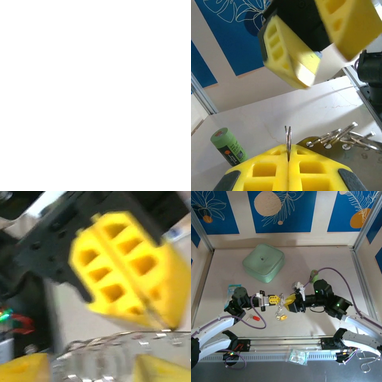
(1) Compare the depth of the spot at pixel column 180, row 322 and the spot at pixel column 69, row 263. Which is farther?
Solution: spot at pixel column 69, row 263
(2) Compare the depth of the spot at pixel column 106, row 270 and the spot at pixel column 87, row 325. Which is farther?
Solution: spot at pixel column 87, row 325
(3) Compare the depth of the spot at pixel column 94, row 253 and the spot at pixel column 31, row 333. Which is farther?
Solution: spot at pixel column 31, row 333
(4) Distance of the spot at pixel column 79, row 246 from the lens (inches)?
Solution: 6.1
